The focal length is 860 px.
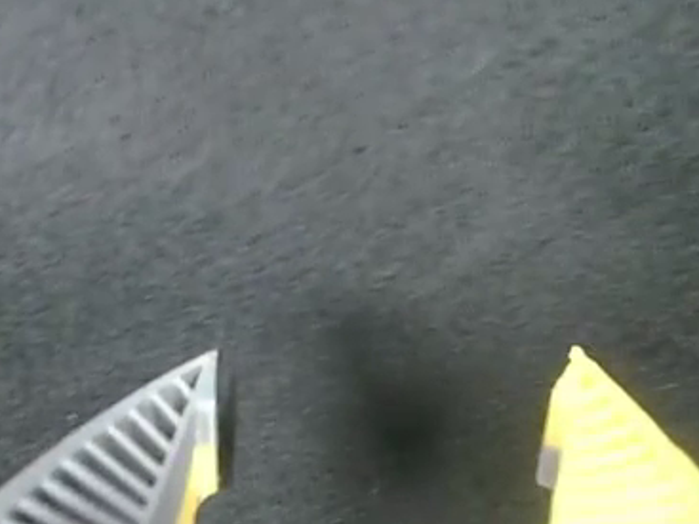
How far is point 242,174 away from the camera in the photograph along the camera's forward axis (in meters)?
0.156

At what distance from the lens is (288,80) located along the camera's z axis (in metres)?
0.151

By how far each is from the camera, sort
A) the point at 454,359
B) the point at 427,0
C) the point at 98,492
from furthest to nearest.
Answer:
the point at 454,359, the point at 427,0, the point at 98,492

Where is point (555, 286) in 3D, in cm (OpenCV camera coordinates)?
(3.8, 0.4, 16.4)

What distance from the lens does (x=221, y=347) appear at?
166 mm

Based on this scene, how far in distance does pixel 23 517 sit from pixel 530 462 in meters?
0.110

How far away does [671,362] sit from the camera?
0.555 ft

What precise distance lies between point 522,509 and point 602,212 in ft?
0.203

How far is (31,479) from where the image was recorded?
96 millimetres

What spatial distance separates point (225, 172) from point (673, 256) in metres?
0.082

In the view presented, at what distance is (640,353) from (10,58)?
127 millimetres

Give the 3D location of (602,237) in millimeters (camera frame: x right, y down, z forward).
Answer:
(45, -5, 161)

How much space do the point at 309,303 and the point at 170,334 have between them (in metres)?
0.028

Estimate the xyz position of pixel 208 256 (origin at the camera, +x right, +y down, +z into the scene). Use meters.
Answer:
(-0.026, -0.001, 0.160)

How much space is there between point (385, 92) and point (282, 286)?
0.041 meters

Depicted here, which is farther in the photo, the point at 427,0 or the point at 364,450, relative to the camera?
the point at 364,450

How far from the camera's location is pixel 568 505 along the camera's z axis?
10.0 centimetres

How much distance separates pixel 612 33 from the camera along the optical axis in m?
0.150

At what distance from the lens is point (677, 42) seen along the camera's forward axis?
0.496 ft

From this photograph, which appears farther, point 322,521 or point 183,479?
point 322,521

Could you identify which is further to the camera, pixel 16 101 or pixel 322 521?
pixel 322 521

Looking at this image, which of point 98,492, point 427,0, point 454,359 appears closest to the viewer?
point 98,492

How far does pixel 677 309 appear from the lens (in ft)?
0.544
